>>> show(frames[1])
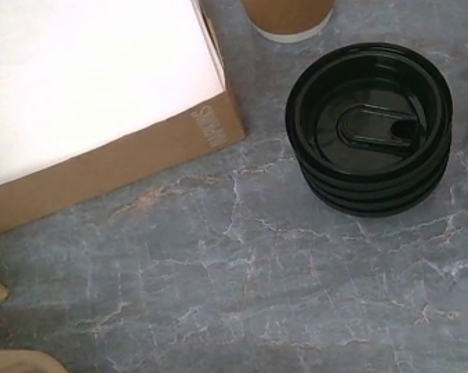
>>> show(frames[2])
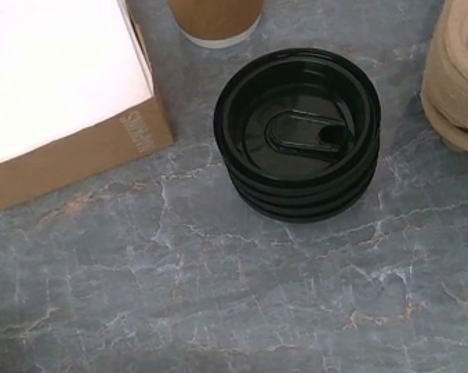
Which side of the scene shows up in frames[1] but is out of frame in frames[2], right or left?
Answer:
left
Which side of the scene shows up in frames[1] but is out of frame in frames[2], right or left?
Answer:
left
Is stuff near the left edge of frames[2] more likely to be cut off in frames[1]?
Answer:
no
